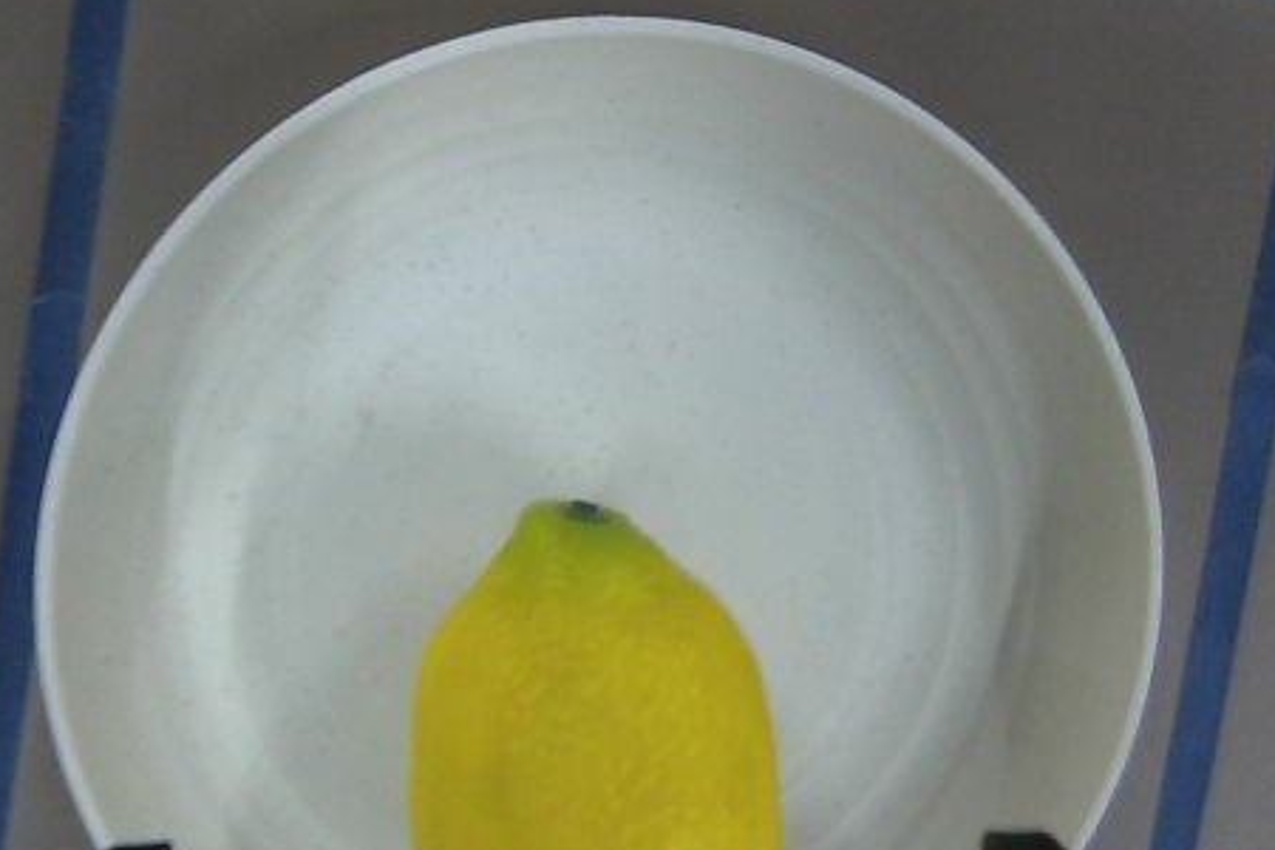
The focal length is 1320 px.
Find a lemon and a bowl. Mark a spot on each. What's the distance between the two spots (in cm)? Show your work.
Lemon: pixel (596, 820), depth: about 19.2 cm
Bowl: pixel (672, 273), depth: about 24.9 cm
Difference across the image: about 8.7 cm
Depth difference = 24.9 - 19.2 = 5.7 cm
Distance = sqrt(difference across the image^2 + depth difference^2) = sqrt(8.7^2 + 5.7^2) = 10.4 cm
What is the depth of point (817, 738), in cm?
25.8
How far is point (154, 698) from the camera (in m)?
0.242
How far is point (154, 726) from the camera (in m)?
0.241
